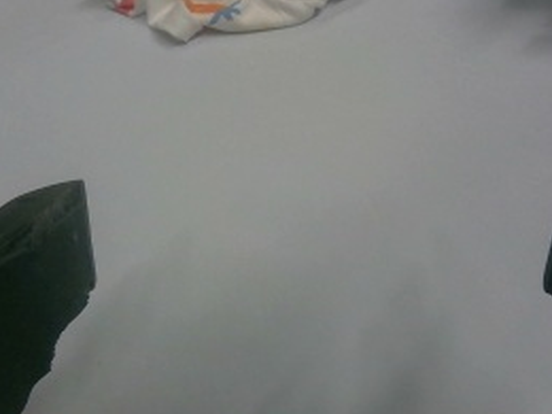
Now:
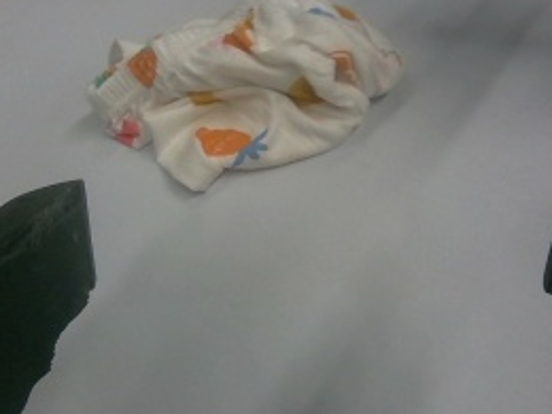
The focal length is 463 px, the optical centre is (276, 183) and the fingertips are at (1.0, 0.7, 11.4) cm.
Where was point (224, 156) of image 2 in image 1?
[203, 14]
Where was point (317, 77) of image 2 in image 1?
out of view
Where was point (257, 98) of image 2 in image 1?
out of view
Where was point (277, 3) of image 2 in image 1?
out of view
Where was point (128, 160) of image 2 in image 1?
[124, 24]
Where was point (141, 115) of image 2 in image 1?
out of view
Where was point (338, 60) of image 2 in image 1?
out of view
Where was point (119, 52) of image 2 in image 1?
out of view
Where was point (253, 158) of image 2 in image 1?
[227, 19]
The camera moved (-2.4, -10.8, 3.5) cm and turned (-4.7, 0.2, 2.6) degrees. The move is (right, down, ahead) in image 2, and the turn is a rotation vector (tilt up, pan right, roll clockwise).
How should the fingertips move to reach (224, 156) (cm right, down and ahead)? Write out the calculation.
Same point in image 1: (203, 14)
Lens distortion: small
Corrected for the turn = (203, 14) rotated by (4.7, -0.2, -2.6) degrees = (190, -27)
Shift in y = -27 - 156 = -183 px
Pixels from centre = -27 - 183 = -210 px
Depth = (focal length · move down - pixels from centre · move ahead) / shift = (463 · (-10.8) - (-210) · 3.5) / (-183) = (-5000.4 - (-735)) / (-183) = -4265.4 / (-183) = 23.3 cm
Right of the camera = (x - centre x) · depth / focal length = (224 - 276) · 23.3 / 463 = -2.6 cm
Down from the camera = (y - centre y) · depth / focal length = (156 - 183) · 23.3 / 463 = -1.4 cm
From the fingertips = (right, down, depth) - fingertips = (-2.6, -1.4, 23.3) - (1.0, 0.7, 11.4) = (-3.6, -2.1, 11.9) cm
Between the fingers? no
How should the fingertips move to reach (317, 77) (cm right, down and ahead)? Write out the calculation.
Same point in image 1: out of view, so can't triangulate
Depth by eye ≈ 23.0 cm
Right of the camera = (x - centre x) · depth / focal length = (317 - 276) · 23.0 / 463 = 2.0 cm
Down from the camera = (y - centre y) · depth / focal length = (77 - 183) · 23.0 / 463 = -5.3 cm
From the fingertips = (right, down, depth) - fingertips = (2.0, -5.3, 23.0) - (1.0, 0.7, 11.4) = (1.0, -6.0, 11.6) cm
Between the fingers? no
